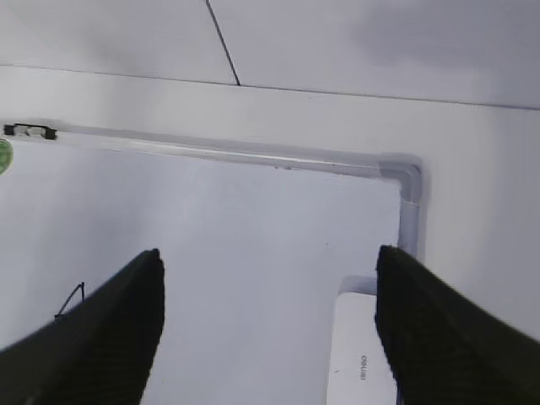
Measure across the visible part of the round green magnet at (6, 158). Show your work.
True span ≈ 4.2 cm
Edge pixels: (6, 140), (6, 170)
Span in pixels = 170 − 140 = 30 px
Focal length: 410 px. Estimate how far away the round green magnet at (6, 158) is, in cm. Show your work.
Distance from the camera = focal length × true span ÷ span in pixels = 410 × 4.2 ÷ 30 = 57.4 cm
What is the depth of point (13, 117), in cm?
57.9
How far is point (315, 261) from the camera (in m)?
0.45
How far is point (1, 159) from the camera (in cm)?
55.2
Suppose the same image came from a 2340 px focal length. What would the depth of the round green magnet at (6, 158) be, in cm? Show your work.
Distance from the camera = focal length × true span ÷ span in pixels = 2340 × 4.2 ÷ 30 = 327.6 cm
